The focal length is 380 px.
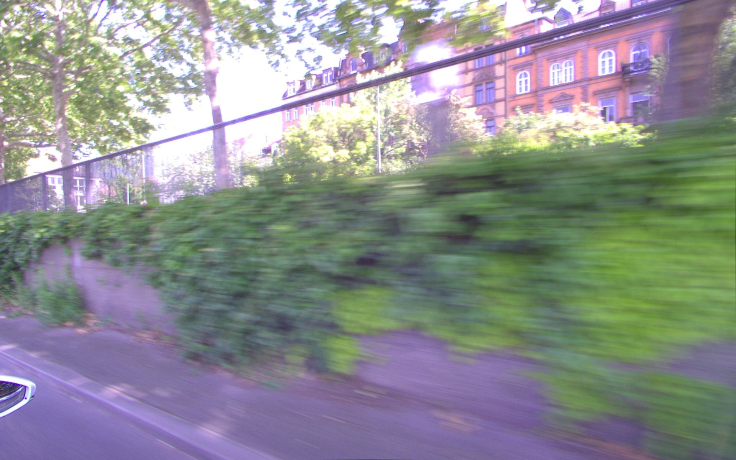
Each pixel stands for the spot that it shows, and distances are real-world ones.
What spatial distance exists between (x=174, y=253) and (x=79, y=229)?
334cm

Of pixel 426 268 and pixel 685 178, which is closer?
pixel 685 178

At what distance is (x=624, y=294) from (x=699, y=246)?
44 centimetres

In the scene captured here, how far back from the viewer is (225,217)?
11.2 feet

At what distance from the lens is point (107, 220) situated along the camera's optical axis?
5147 millimetres

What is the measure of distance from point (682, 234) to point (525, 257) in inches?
33.3

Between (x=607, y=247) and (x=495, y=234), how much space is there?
0.66 metres

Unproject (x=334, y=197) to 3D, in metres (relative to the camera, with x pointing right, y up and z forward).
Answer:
(-0.28, 0.31, 3.11)

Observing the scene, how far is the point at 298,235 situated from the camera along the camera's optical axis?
3.11 m

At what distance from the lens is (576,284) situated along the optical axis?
2108 millimetres

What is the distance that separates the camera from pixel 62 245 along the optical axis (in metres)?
6.68

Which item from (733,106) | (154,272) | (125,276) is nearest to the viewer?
(733,106)

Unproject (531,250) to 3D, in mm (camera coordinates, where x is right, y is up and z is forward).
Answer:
(1054, -84, 2429)

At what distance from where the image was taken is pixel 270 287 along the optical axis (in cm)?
306

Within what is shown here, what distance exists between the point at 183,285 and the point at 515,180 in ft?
10.9

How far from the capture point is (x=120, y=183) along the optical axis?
6080mm

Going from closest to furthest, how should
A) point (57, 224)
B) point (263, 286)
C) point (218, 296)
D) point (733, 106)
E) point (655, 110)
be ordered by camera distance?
point (733, 106) < point (655, 110) < point (263, 286) < point (218, 296) < point (57, 224)

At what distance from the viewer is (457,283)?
254cm

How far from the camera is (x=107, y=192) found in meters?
6.23

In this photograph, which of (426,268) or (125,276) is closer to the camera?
(426,268)

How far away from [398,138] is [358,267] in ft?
3.85

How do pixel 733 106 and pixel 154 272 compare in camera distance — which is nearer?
pixel 733 106

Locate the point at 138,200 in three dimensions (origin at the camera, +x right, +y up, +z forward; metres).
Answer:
(-3.51, 0.54, 5.74)
